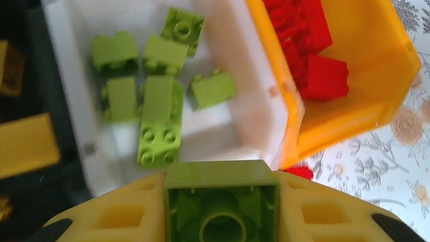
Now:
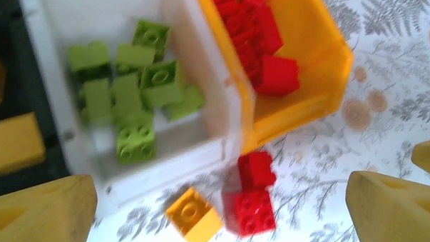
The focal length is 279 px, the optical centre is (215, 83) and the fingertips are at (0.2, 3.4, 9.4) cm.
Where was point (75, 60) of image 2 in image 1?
[98, 53]
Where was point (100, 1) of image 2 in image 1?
out of view
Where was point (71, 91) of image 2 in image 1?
[93, 88]
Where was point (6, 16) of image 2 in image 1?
out of view
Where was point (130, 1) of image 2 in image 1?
out of view
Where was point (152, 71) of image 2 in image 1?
[182, 70]
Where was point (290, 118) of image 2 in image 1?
[336, 130]
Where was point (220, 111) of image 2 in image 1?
[259, 120]
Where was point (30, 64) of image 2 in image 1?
[47, 61]
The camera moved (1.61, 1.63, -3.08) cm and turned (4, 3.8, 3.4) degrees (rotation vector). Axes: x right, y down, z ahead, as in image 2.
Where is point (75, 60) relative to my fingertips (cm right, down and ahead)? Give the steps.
Match in image 1: (98, 53)
Lens distortion: small
Without the rotation = (98, 53) rotated by (-4, -3.8, -3.4) degrees = (75, 80)
Parallax in y = 80 - 60 = 20 px
Pixels from centre = 80 - 83 = -3 px
Depth = (focal length × move down - pixels from centre × move ahead) / parallax = (279 × 1.63 - (-3) × (-3.08)) / 20 = (454.77 - 9.24) / 20 = 445.53 / 20 = 22.3 cm
Right of the camera = (x - centre x) × depth / focal length = (75 - 215) × 22.3 / 279 = -11.2 cm
Down from the camera = (y - centre y) × depth / focal length = (60 - 83) × 22.3 / 279 = -1.8 cm
Offset = (right, down, depth) - fingertips = (-11.2, -1.8, 22.3) - (0.2, 3.4, 9.4) = (-11.4, -5.2, 12.9) cm
If I closed now, would that point be between the fingertips? no
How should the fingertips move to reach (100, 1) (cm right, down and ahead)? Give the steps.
Match in image 1: out of view, so can't triangulate
Depth by eye ≈ 23.9 cm
Right of the camera ≈ -10.0 cm
Down from the camera ≈ -7.2 cm
Offset = (right, down, depth) - fingertips = (-10.0, -7.2, 23.9) - (0.2, 3.4, 9.4) = (-10.2, -10.6, 14.5) cm
If I closed now, would that point be between the fingertips? no
